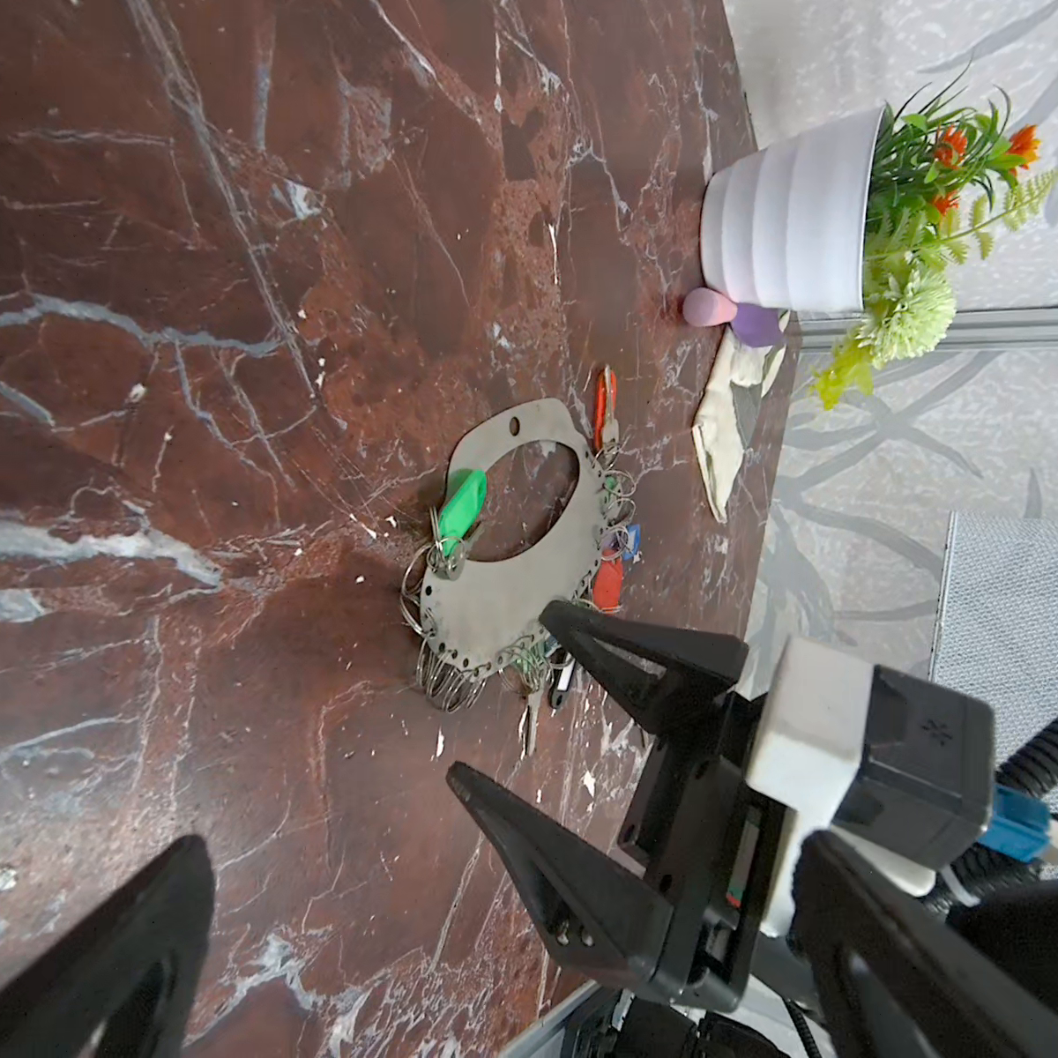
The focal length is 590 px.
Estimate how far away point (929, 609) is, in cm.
73.6
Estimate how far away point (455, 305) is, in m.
0.26
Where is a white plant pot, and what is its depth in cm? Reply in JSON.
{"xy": [786, 204], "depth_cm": 41.8}
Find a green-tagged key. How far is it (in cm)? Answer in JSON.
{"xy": [463, 509], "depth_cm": 26.0}
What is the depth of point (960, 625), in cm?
69.2
